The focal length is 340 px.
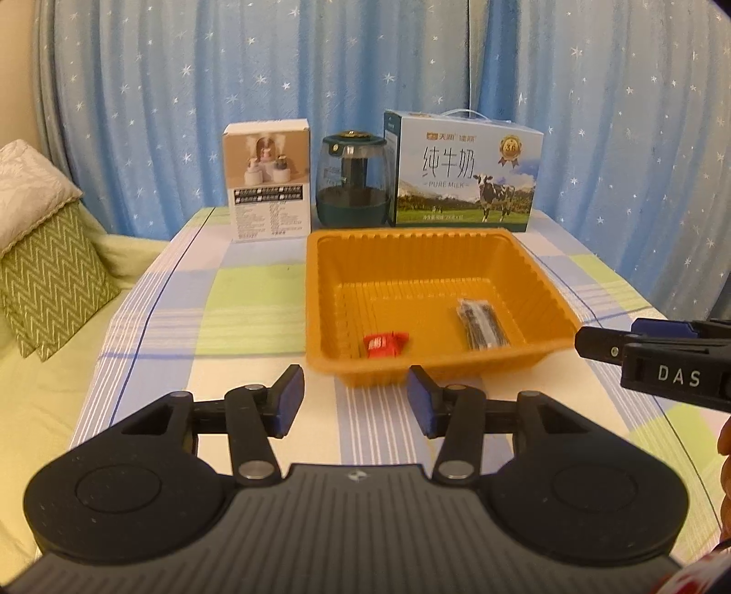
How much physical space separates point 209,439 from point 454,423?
25.0cm

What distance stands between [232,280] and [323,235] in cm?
14.9

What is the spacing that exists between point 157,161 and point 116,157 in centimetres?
17.1

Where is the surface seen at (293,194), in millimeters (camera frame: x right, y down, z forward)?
(-101, -150, 523)

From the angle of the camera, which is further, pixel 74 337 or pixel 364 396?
pixel 74 337

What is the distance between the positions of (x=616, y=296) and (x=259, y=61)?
0.919m

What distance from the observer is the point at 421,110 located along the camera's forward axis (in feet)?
2.112

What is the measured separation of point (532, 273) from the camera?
37.0cm

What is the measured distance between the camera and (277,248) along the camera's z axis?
0.528 m

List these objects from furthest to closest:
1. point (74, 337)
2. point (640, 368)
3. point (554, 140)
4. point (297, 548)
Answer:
point (74, 337) > point (554, 140) > point (640, 368) > point (297, 548)

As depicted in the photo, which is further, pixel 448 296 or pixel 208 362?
pixel 448 296

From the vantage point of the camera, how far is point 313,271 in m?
0.350

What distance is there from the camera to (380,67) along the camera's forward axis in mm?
709

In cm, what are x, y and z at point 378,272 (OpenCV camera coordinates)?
(2.8, -2.1, 43.6)

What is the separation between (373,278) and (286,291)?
0.113m

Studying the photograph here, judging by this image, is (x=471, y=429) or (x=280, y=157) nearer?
(x=471, y=429)

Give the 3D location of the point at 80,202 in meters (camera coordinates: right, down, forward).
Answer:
(-1.006, -0.315, 0.910)

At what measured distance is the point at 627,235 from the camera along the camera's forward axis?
723 mm

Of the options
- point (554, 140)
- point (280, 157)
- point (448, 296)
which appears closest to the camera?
point (448, 296)

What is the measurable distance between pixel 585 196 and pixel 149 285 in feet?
3.205

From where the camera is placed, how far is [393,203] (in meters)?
0.568

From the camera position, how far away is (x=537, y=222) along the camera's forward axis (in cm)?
66.4

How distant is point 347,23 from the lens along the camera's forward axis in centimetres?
61.3
